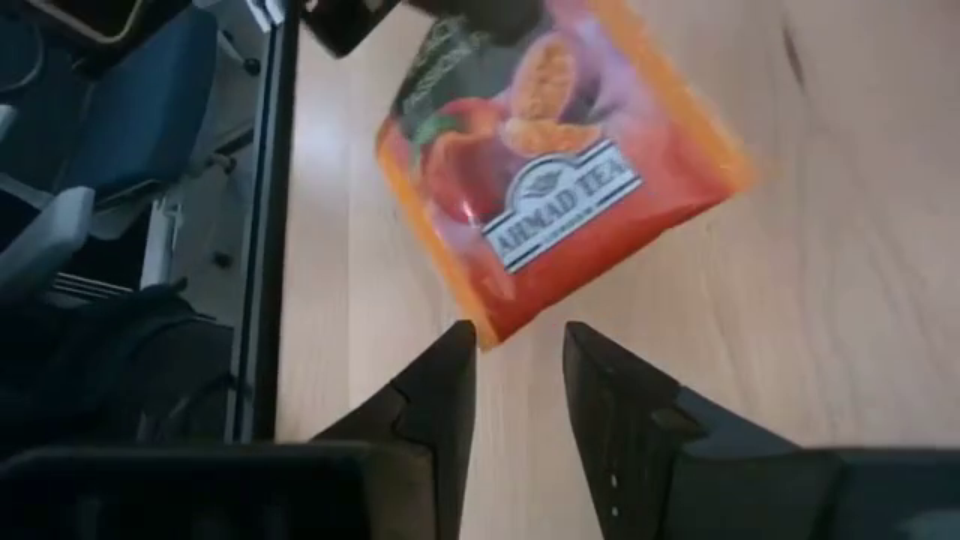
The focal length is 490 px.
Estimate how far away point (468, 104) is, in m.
0.111
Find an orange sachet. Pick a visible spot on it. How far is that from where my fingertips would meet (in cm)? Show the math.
Where the fingertips would meet: at (524, 352), depth ≈ 10.9 cm
Orange sachet: at (555, 150), depth ≈ 10.2 cm
Ahead = object depth − fingertip depth = 10.2 − 10.9 = -0.7 cm
Right of the fingertips ≈ 0.6 cm
Down from the fingertips ≈ -4.4 cm
Total distance = √(ahead² + right² + down²) = √((-0.7)² + 0.6² + (-4.4)²) = 4.5 cm
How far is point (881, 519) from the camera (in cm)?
3.5
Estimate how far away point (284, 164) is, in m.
0.278
